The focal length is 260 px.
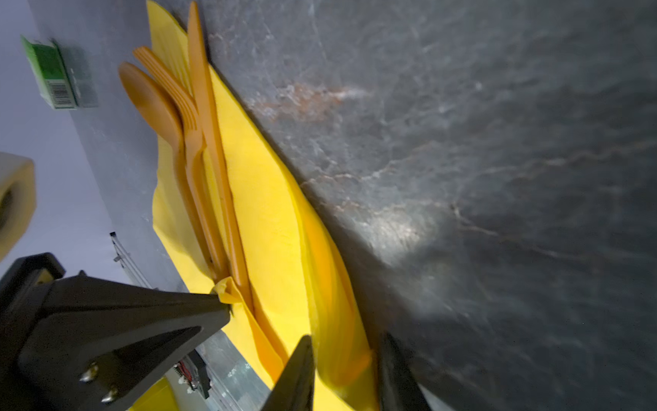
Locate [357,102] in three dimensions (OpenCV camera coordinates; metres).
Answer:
(0.008, -0.028, 0.073)

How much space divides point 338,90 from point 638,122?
0.064 m

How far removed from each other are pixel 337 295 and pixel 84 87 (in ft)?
1.293

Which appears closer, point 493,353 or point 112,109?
point 493,353

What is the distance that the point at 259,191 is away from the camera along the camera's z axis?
0.379 ft

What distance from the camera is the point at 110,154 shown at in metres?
0.333

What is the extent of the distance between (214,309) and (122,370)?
2.17 inches

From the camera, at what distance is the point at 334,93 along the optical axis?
77mm

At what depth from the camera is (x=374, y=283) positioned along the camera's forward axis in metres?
0.090

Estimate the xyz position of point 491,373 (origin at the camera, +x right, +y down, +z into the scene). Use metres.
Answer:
(0.046, 0.044, 0.069)

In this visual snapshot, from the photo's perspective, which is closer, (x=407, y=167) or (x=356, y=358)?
(x=407, y=167)

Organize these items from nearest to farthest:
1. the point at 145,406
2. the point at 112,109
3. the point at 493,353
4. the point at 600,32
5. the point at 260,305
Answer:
the point at 600,32 → the point at 493,353 → the point at 260,305 → the point at 112,109 → the point at 145,406

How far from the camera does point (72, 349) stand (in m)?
0.120

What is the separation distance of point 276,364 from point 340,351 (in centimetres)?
7.8

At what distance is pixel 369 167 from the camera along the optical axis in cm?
7.6

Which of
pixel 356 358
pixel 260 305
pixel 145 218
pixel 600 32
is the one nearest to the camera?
pixel 600 32

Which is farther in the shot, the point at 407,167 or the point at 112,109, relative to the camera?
the point at 112,109

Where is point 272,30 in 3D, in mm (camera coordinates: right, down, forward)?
(-18, -55, 87)

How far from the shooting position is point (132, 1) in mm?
154

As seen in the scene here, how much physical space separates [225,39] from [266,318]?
0.422 ft

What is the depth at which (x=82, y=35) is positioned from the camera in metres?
0.252

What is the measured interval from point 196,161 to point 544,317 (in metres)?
0.156

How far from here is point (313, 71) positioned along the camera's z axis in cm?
8.0
